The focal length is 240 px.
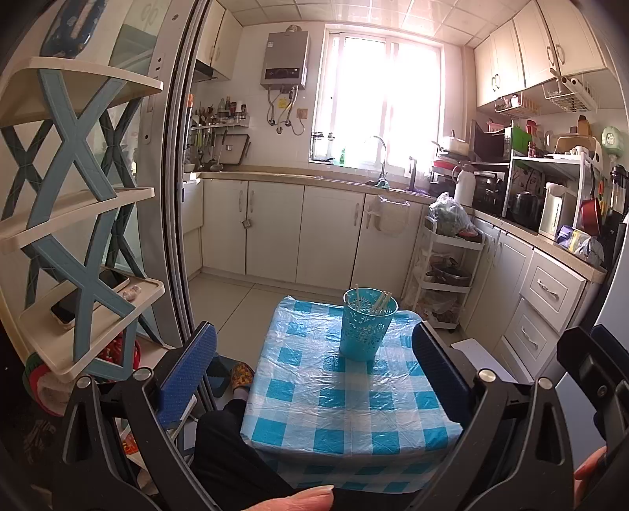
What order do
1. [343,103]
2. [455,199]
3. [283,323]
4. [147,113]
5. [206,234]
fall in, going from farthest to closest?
[343,103] > [206,234] > [455,199] > [283,323] > [147,113]

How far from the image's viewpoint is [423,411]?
410 millimetres

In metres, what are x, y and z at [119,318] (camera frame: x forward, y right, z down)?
(0.254, -0.275, 0.089)

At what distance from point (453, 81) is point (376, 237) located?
64.85 inches

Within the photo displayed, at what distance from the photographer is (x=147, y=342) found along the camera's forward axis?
417 mm

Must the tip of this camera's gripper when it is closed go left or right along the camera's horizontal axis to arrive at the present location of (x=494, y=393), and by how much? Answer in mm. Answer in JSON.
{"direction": "right", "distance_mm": 60}

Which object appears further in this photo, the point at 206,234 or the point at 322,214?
the point at 206,234

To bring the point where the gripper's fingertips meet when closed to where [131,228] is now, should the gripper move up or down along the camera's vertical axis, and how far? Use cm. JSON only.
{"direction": "up", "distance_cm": 9.7}

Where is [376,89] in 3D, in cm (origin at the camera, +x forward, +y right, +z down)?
(168.8, 54.8, -144.3)

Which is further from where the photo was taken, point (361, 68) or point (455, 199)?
point (361, 68)

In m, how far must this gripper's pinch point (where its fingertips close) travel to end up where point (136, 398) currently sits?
0.098

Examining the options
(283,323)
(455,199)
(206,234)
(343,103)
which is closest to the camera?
(283,323)

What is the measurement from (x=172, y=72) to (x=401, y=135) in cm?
192.2

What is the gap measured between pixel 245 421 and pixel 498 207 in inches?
67.59

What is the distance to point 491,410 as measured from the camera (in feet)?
0.152

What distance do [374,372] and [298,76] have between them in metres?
1.953

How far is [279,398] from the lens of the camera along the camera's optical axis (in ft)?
1.440

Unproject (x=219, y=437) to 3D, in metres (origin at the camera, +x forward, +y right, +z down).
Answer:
(0.318, -0.167, 0.326)

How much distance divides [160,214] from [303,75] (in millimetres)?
1757

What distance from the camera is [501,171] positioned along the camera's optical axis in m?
1.170

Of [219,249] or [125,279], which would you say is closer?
[125,279]

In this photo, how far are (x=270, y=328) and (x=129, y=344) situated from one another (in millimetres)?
433

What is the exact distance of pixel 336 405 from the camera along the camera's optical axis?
1.440 feet

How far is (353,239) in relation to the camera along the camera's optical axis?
4.948 ft

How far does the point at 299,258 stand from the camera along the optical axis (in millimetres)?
1609

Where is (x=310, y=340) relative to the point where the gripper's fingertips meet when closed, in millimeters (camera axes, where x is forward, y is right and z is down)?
(505, -7, 198)

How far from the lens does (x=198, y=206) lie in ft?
4.927
